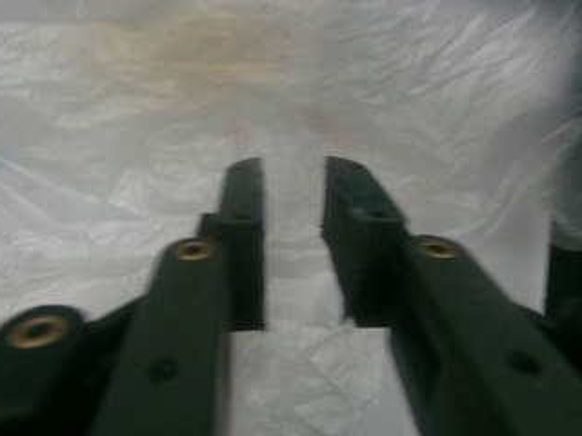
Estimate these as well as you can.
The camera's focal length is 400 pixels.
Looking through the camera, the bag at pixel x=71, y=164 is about 0.167 m away.
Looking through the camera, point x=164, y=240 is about 0.151 m away.
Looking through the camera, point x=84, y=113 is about 0.187 m away.
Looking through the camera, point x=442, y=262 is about 0.076 m away.
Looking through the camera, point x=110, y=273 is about 0.140 m away.
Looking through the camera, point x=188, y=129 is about 0.189 m away.
